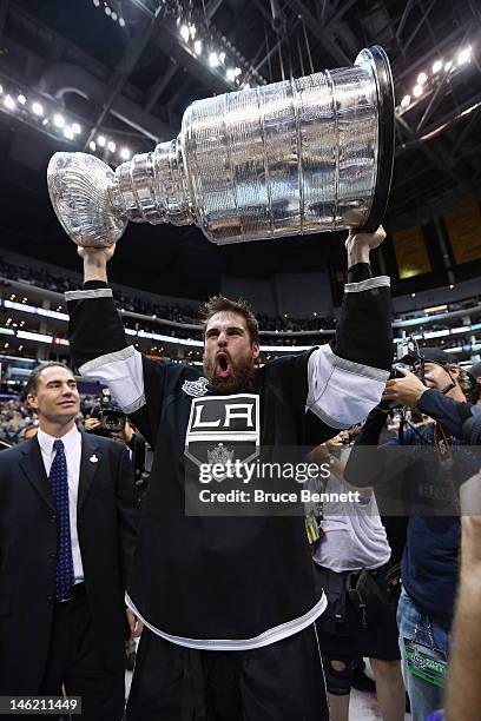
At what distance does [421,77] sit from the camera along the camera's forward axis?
7.49 meters

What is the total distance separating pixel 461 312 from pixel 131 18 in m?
19.8

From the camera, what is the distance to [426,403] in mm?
1410

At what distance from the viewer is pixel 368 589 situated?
2000mm

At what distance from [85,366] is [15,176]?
15249 millimetres

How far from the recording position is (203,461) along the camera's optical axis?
3.53 ft

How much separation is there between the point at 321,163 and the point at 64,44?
37.2 ft

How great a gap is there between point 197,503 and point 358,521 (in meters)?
1.47

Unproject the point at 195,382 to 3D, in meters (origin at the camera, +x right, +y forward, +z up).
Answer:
(-0.15, 1.27, -0.07)

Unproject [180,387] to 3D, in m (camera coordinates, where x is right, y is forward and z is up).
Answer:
(-0.19, 1.27, -0.08)

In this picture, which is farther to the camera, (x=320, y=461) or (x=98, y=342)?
(x=320, y=461)

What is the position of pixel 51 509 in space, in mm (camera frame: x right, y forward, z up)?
(-798, 1675, -629)

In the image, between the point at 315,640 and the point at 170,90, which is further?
the point at 170,90

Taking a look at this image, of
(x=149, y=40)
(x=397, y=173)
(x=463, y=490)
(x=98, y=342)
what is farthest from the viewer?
(x=397, y=173)

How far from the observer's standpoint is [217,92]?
8.86 metres

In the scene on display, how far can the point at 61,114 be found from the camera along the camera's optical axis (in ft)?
27.6

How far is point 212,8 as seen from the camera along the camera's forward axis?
6.11m

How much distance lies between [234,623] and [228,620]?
2 centimetres

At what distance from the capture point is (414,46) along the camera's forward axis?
859cm

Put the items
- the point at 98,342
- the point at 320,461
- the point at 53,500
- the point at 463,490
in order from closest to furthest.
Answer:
1. the point at 463,490
2. the point at 98,342
3. the point at 53,500
4. the point at 320,461

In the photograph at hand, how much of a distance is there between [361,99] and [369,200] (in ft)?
0.62

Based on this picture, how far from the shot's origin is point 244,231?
36.4 inches

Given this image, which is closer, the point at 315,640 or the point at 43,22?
the point at 315,640
